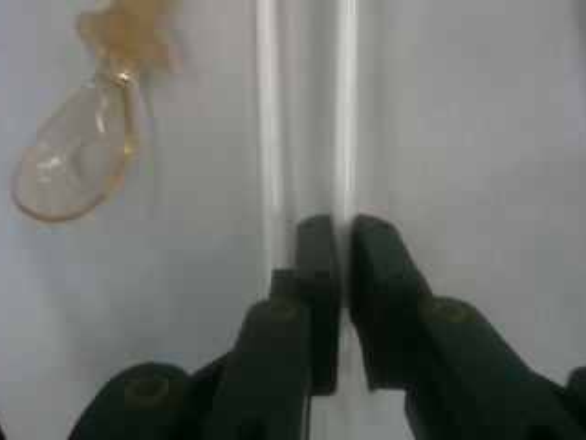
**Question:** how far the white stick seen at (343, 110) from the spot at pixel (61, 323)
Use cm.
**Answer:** 11.4 centimetres

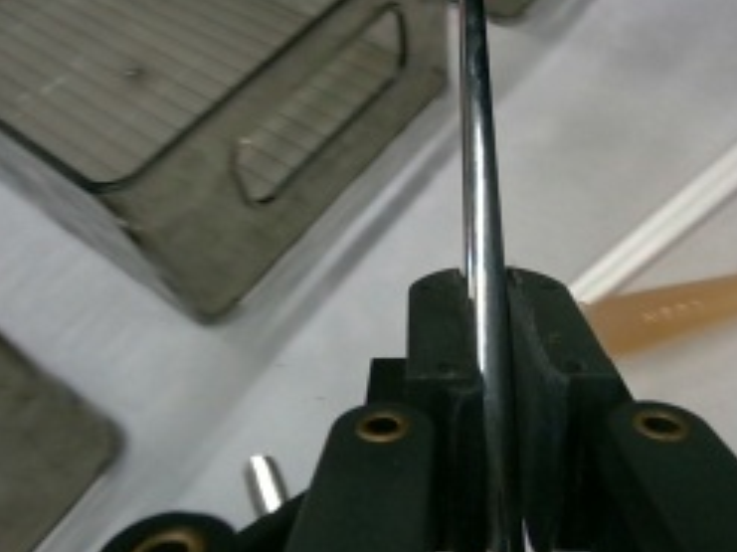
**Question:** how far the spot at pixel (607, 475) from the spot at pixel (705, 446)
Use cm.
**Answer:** 1.1 centimetres

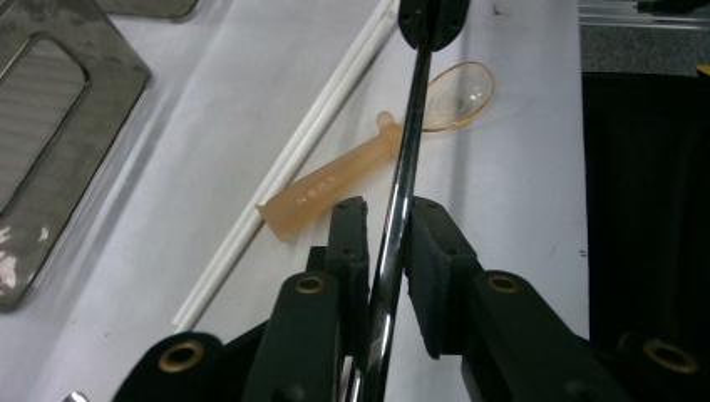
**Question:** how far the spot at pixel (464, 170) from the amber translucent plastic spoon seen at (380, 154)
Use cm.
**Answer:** 4.1 centimetres

